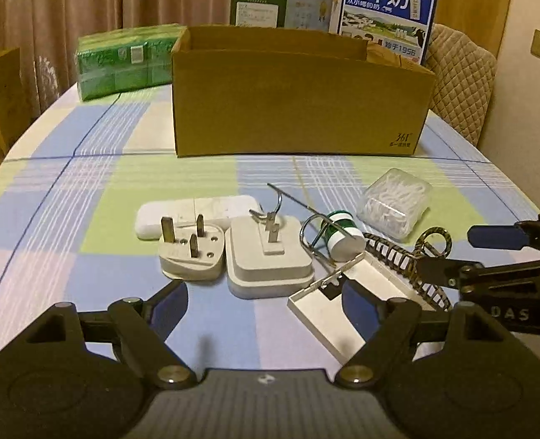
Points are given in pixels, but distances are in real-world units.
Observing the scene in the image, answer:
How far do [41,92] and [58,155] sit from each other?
1507 mm

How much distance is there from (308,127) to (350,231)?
0.171m

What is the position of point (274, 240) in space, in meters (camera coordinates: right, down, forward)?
(0.003, 0.015, 0.223)

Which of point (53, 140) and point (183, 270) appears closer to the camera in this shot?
point (183, 270)

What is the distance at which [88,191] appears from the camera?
0.971 ft

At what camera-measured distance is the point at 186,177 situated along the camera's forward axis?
0.333m

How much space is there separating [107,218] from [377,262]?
25.1 cm

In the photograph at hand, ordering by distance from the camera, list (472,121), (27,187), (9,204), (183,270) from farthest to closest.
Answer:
(472,121) → (27,187) → (9,204) → (183,270)

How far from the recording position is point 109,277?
219 millimetres

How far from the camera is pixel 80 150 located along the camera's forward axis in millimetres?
357

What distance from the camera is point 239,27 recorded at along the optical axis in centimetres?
44.2

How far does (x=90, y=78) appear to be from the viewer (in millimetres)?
451

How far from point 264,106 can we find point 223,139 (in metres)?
0.063

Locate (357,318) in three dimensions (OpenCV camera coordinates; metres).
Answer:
(0.038, 0.043, 0.127)

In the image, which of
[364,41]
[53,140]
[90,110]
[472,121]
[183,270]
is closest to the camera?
[183,270]

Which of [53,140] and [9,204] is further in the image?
[53,140]

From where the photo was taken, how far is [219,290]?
0.224m

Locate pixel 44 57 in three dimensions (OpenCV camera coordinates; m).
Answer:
(-1.203, -0.850, 1.165)

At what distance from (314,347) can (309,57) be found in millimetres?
281

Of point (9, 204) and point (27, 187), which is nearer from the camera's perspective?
point (9, 204)

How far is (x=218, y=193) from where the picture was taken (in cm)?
31.7

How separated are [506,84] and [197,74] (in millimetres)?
1051

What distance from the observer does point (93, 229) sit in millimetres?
255
